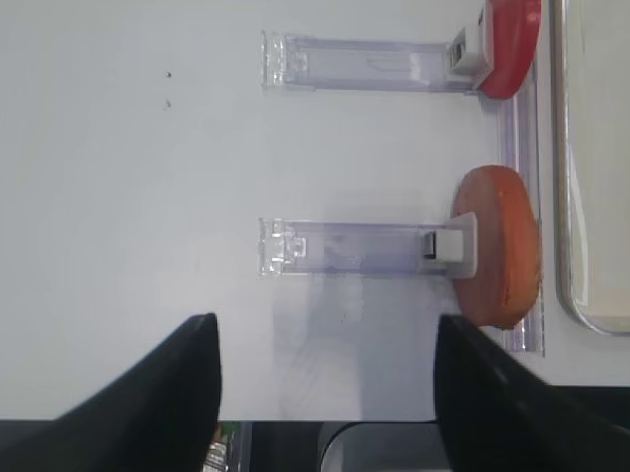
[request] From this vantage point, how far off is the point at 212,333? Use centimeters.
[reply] 11.2
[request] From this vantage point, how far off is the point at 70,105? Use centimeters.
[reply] 34.5
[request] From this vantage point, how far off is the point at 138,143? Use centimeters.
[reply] 34.5
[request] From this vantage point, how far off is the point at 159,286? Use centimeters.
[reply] 34.0
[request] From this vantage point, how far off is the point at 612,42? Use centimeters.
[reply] 36.4
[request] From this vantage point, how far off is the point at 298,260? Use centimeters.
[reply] 34.4
